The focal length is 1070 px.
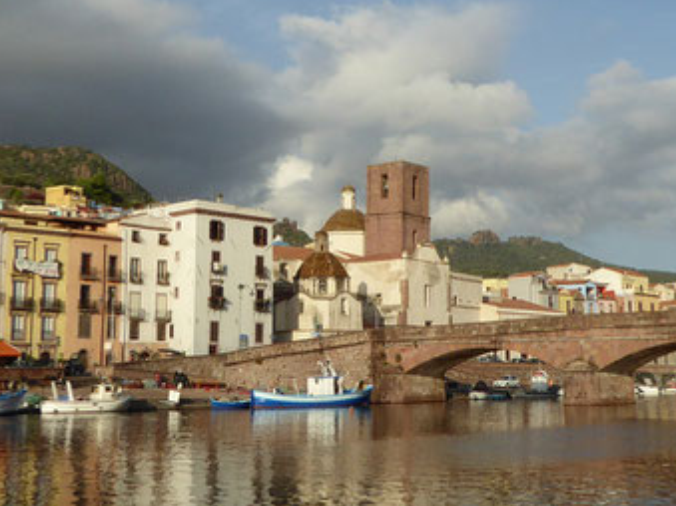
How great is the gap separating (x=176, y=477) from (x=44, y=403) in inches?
1425

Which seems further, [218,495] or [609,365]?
[609,365]

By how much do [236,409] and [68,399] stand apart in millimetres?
13055

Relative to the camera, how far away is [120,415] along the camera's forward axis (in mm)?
69152

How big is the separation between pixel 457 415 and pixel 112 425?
2520 centimetres

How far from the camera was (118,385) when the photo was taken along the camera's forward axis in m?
75.9

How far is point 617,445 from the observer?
47950 millimetres

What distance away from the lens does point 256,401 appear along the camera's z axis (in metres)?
77.4

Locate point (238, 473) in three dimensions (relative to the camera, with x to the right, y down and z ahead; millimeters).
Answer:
(-3228, 7160, 35529)

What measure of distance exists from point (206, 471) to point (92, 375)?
46466mm

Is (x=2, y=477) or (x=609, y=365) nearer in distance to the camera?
(x=2, y=477)

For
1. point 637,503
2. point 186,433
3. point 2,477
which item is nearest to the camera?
point 637,503

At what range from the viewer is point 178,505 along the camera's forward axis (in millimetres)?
27647

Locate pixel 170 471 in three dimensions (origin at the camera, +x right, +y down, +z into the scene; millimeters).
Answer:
(-5489, 7157, 35904)

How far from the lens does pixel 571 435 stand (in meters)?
54.4

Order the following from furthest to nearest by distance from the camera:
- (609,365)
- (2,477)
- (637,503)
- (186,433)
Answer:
(609,365) > (186,433) > (2,477) > (637,503)

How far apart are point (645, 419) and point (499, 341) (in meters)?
12.5

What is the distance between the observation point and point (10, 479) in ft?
110

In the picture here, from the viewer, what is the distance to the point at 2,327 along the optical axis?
265ft

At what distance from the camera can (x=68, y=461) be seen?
39.1 metres

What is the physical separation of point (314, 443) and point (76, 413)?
2458 centimetres

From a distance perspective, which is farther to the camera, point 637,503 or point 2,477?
point 2,477

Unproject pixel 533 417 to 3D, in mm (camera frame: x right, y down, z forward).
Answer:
(13011, 10879, 71519)
